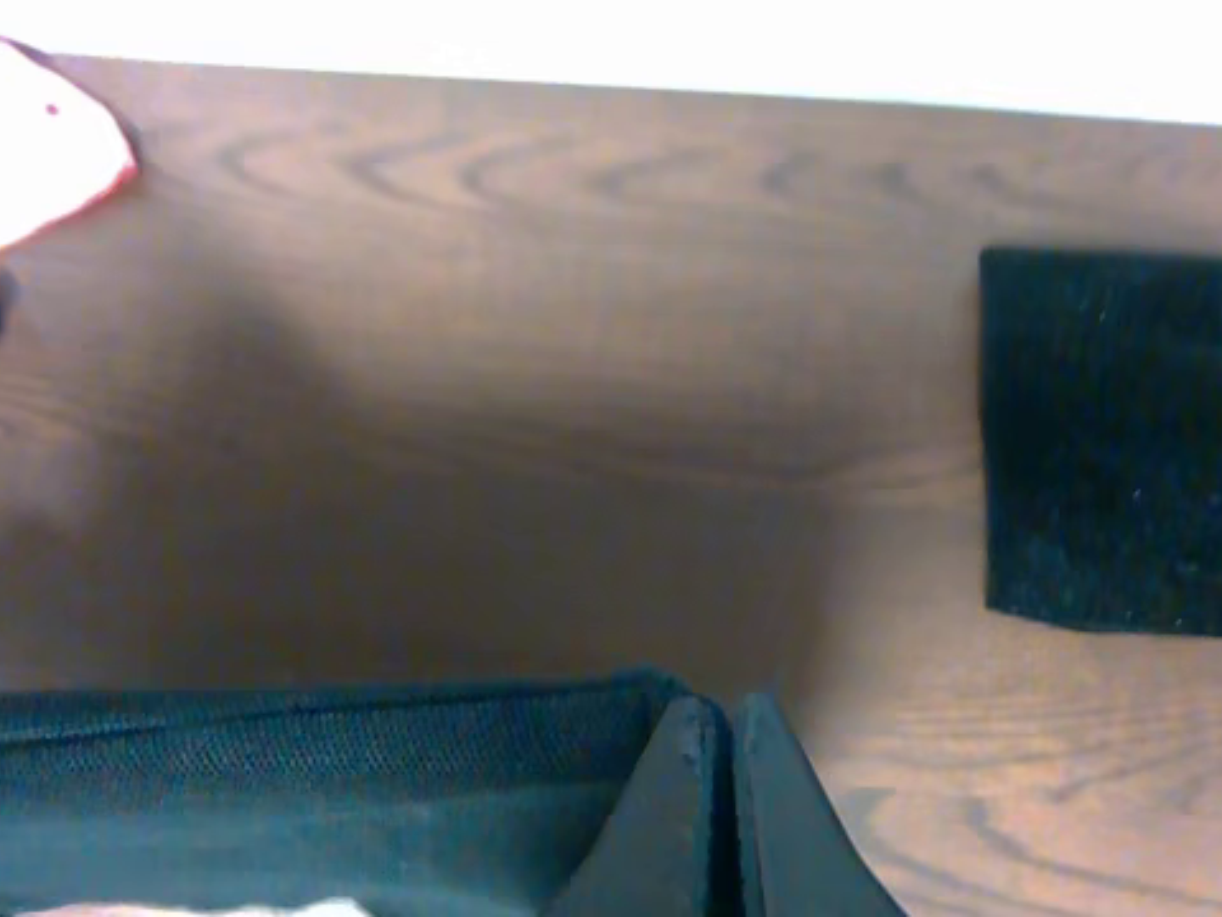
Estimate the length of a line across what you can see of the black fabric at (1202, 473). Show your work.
Actual span ≈ 24.8 cm
Opposite edges: (1199, 633), (1207, 258)
Apparent span = √((1207 - 1199)² + (633 - 258)²) = 375 px
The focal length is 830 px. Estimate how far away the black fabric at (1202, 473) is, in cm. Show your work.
Distance from the camera = focal length × actual span / apparent span = 830 × 24.8 / 375 = 54.9 cm
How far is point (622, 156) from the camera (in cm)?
66.4
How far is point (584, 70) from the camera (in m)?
0.68
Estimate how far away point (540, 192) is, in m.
0.65
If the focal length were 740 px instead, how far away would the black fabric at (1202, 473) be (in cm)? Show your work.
Distance from the camera = focal length × actual span / apparent span = 740 × 24.8 / 375 = 48.9 cm
